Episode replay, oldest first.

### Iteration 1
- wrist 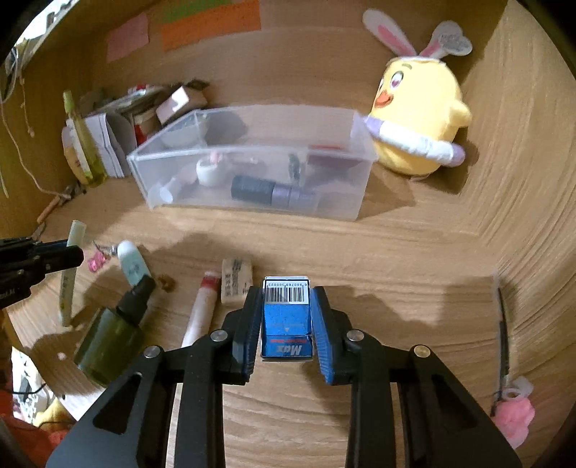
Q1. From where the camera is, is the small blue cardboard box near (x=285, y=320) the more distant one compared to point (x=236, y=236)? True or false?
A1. false

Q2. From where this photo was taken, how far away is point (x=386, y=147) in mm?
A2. The camera is 232 mm from point (x=386, y=147).

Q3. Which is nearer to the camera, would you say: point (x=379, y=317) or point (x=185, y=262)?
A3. The closer one is point (x=379, y=317).


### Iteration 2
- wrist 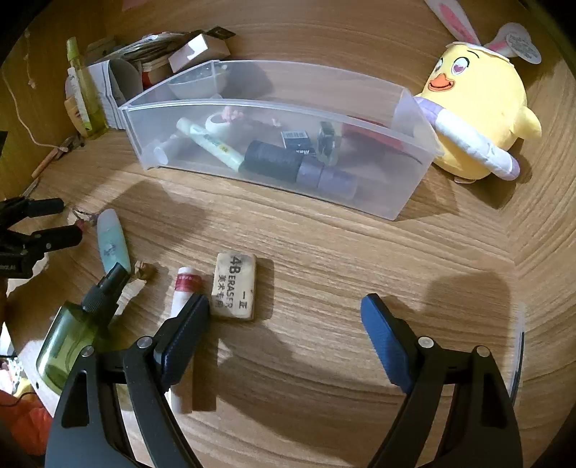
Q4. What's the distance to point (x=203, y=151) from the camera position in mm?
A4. 166 mm, roughly.


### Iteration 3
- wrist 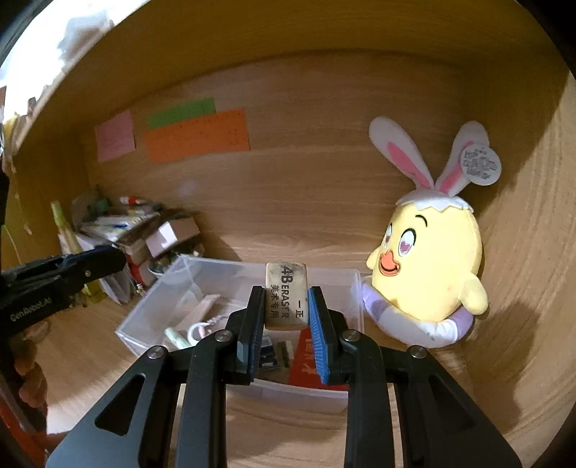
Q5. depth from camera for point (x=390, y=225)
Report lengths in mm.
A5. Looks like 250 mm.

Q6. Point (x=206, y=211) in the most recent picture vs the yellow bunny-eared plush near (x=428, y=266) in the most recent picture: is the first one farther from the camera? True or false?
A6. true

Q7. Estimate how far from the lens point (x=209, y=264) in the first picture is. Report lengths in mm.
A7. Roughly 188 mm from the viewpoint.

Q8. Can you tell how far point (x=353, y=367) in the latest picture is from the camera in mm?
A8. 61 mm.

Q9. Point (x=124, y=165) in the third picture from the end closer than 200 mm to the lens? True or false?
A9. false

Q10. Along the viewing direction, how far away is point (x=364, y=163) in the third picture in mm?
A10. Close to 278 mm.

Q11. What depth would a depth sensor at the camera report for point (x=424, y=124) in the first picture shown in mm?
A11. It's roughly 189 mm from the lens.

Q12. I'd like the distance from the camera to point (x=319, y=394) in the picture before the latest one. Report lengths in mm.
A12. Looks like 96 mm.

